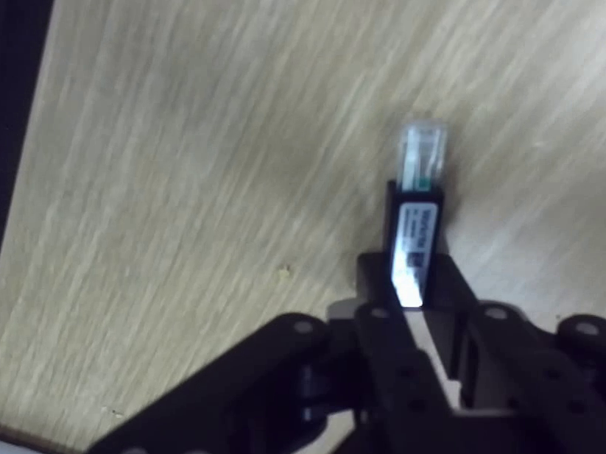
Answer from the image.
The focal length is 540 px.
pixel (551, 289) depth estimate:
16.5 centimeters
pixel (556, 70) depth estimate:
13.4 centimeters
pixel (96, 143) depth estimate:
15.2 centimeters
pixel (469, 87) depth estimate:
13.7 centimeters
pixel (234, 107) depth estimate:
14.3 centimeters
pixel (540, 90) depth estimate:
13.7 centimeters
